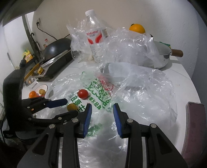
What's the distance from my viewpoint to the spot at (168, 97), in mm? 96 mm
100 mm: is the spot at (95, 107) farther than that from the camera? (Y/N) Y
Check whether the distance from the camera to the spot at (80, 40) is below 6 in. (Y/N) N
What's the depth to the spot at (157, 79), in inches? 4.8 in
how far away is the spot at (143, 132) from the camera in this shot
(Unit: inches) 2.4 in
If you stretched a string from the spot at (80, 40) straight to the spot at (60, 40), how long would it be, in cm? 31.6 cm
